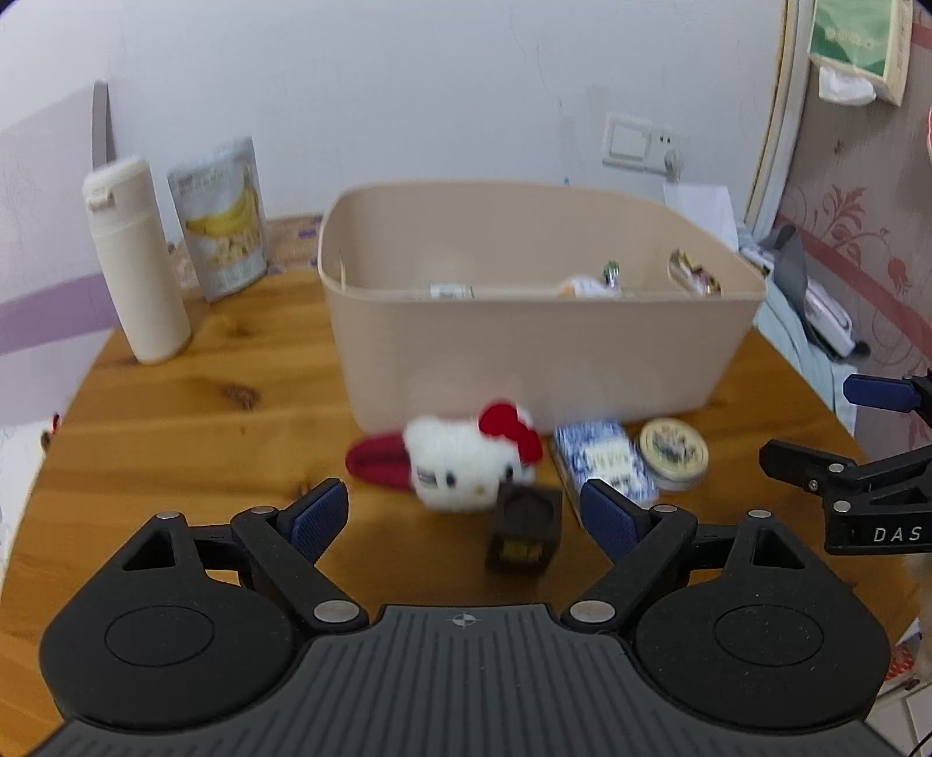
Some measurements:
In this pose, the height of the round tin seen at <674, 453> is 2.2 centimeters.
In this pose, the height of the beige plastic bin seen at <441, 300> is 11.8 centimeters.
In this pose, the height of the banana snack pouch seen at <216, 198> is 13.9 centimeters.
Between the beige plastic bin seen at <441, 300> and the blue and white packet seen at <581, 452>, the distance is 12.8 centimeters.
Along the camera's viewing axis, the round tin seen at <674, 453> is 25.4 centimeters out.
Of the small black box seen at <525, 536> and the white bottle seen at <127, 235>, the white bottle is taller.
